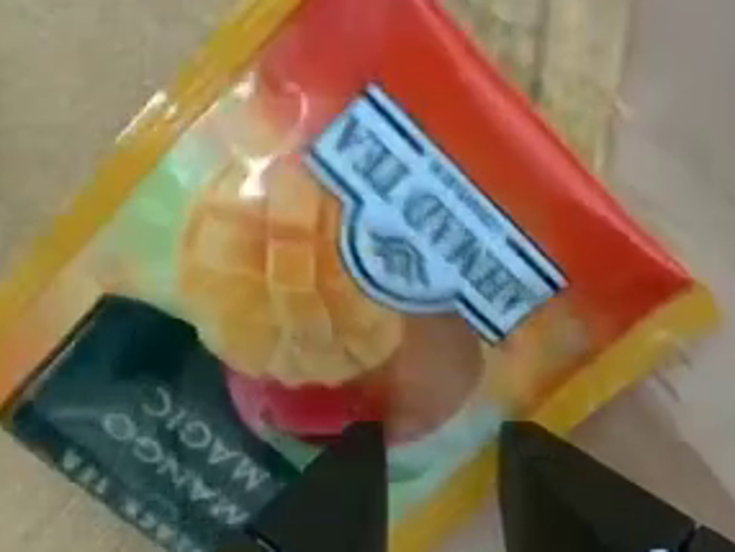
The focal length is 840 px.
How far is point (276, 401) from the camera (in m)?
0.106
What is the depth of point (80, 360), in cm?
10.6
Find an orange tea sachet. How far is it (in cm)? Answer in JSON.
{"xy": [345, 252], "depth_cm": 9.9}
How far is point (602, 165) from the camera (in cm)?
10.4
